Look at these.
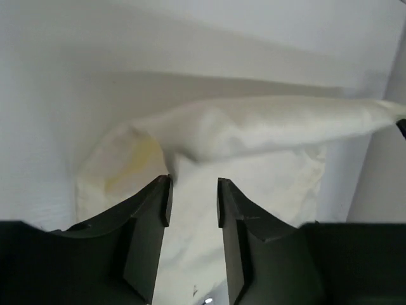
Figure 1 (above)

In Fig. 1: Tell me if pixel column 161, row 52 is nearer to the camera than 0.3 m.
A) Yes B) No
A
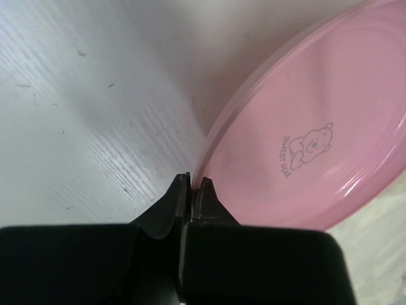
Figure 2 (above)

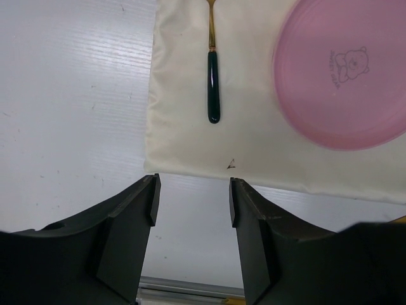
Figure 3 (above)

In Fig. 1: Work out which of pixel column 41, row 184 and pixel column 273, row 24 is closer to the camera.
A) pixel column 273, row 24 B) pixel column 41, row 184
B
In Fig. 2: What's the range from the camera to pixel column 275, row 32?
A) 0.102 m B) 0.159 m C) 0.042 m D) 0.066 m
B
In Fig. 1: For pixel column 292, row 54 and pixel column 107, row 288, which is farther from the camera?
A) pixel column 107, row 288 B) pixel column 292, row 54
B
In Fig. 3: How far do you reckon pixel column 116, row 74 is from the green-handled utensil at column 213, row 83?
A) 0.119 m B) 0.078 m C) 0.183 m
A
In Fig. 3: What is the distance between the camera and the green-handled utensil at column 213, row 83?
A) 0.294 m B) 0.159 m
A
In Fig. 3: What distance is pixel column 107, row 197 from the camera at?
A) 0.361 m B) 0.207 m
A
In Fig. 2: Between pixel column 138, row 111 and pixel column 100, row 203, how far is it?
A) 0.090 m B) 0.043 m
A
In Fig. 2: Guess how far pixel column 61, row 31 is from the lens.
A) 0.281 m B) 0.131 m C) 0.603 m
B
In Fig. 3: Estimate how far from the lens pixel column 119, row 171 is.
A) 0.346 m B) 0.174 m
A
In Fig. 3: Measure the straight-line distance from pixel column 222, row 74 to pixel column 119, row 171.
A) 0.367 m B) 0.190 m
B
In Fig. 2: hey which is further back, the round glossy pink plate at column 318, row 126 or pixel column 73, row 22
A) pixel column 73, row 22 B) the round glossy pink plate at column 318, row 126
B
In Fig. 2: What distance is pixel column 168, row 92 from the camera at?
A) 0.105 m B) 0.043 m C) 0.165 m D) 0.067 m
C
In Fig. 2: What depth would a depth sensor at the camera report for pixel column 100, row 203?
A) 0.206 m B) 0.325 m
A
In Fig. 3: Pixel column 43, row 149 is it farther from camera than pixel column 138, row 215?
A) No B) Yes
B
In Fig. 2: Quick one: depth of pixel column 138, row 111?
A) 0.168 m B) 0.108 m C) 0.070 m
A
